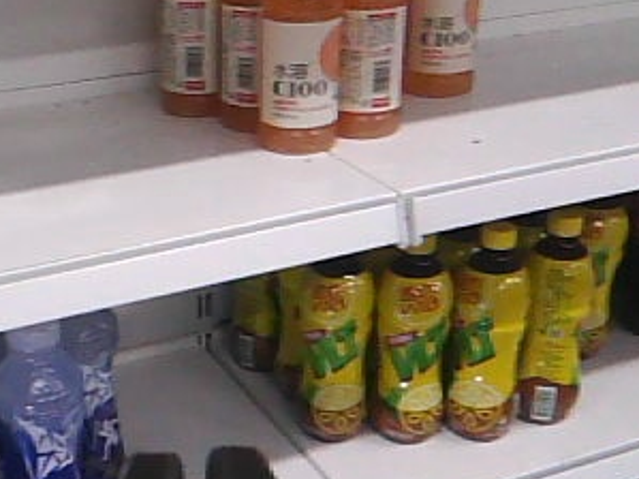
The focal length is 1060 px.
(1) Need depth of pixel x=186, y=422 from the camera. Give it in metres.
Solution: 1.008 m
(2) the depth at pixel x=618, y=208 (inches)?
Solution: 42.6 in
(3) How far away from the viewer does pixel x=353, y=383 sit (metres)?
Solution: 0.971 m
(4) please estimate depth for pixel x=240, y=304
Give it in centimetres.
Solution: 107.1 cm
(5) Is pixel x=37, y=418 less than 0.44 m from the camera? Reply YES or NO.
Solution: NO
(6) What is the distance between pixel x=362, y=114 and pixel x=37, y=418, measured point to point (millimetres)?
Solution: 349 mm
